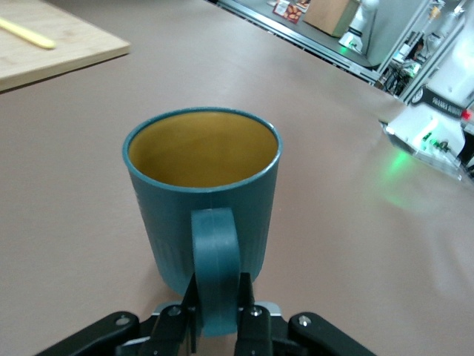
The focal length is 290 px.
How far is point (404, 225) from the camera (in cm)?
43.9
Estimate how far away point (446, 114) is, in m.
0.707
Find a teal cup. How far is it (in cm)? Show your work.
Location: (201, 163)
Edge pixels: (178, 292), (209, 108)
Apparent size = √((209 - 178)² + (292 - 108)²) = 187 px
Actual size ≈ 10.9 cm
Depth = focal length · actual size / apparent size = 290 · 10.9 / 187 = 16.9 cm
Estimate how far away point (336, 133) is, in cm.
64.4
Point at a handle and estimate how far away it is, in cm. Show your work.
Location: (216, 252)
Edge pixels: (195, 273), (239, 270)
Apparent size = √((239 - 195)² + (273 - 270)²) = 44 px
Actual size ≈ 1.7 cm
Depth = focal length · actual size / apparent size = 290 · 1.7 / 44 = 11.2 cm
